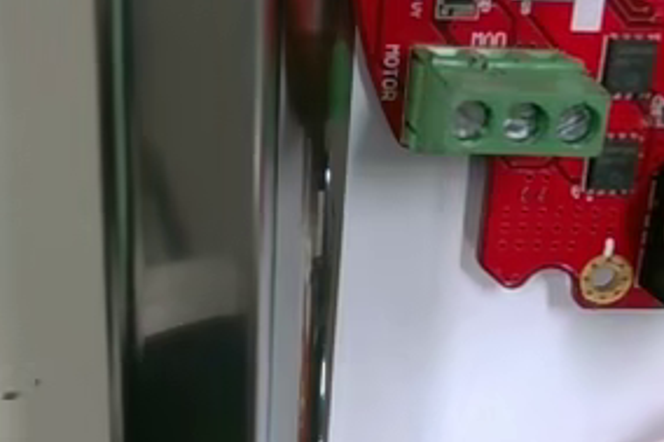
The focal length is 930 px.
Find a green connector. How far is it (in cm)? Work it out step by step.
Pixel: (445, 101)
Opposite edges: (408, 99), (609, 105)
Span in the image = sqrt((609 - 408)**2 + (105 - 99)**2) = 201 px
True span ~ 2.4 cm
Distance = focal length * true span / span in the image = 930 * 2.4 / 201 = 11.1 cm
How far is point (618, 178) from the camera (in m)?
0.123
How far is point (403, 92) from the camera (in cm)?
11.7
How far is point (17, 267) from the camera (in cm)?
12.5
